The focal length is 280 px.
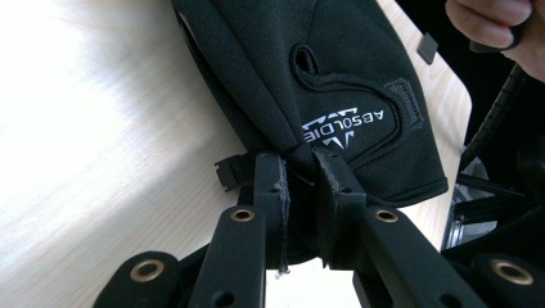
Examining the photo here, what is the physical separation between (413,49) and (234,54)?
249 millimetres

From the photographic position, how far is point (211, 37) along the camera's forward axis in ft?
0.307

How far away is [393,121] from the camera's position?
14.4 centimetres

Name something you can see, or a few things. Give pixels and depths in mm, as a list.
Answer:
- glove (334, 58): 136 mm

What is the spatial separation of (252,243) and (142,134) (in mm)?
89

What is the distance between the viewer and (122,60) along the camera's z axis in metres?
0.132

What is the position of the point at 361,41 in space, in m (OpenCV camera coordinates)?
(0.047, -0.059, 0.146)

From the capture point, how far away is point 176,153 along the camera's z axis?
130 mm

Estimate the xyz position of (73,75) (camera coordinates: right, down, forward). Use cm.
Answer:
(-8.6, -3.4, 11.9)

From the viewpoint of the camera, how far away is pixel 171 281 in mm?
53

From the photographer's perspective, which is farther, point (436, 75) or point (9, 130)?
point (436, 75)

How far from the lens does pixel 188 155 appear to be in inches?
5.22

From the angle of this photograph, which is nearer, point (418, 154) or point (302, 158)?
point (302, 158)

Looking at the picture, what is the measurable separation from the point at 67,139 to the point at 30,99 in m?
0.021

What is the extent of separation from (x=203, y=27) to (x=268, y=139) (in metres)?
0.043

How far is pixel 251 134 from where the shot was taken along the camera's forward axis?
100 millimetres

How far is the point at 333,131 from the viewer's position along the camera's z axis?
0.396ft

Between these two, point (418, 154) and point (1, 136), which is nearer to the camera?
point (1, 136)
